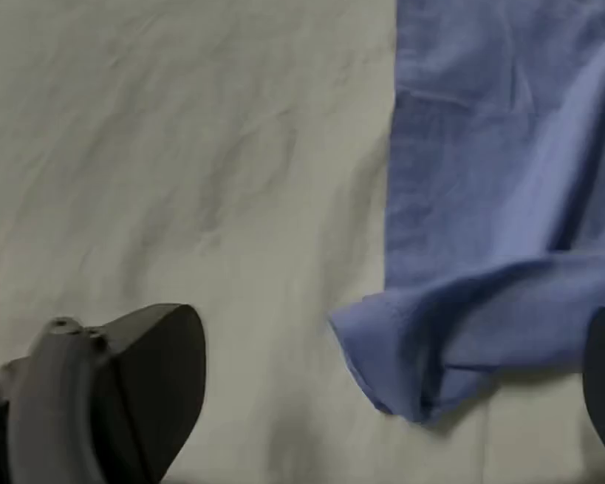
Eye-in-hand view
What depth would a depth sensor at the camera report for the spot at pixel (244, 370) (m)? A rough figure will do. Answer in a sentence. From the look of it, the spot at pixel (244, 370) is 0.15 metres from the camera.
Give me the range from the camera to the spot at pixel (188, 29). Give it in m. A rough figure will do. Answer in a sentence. The spot at pixel (188, 29) is at a depth of 0.23 metres.
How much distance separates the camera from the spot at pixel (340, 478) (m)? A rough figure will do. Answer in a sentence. The spot at pixel (340, 478) has a depth from the camera of 0.14 metres.
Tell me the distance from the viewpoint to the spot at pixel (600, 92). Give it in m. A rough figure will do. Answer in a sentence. From where the picture was taken, the spot at pixel (600, 92) is about 0.21 metres away.
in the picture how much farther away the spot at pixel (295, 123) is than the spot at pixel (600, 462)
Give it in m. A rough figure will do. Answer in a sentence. From the viewpoint, the spot at pixel (295, 123) is farther than the spot at pixel (600, 462) by approximately 0.06 metres.
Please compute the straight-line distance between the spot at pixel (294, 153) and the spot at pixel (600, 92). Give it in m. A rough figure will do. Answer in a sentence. The segment joining the spot at pixel (294, 153) and the spot at pixel (600, 92) has a length of 0.20 metres.
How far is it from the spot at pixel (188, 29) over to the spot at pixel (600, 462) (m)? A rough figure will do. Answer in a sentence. The actual distance between the spot at pixel (188, 29) and the spot at pixel (600, 462) is close to 0.31 metres.
